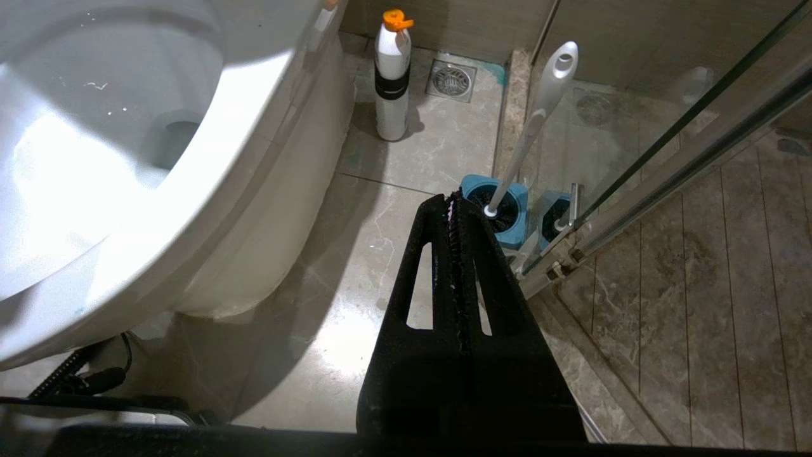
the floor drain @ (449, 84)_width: 3.8 inches.
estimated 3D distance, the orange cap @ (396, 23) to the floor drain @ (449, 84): 13.0 inches.
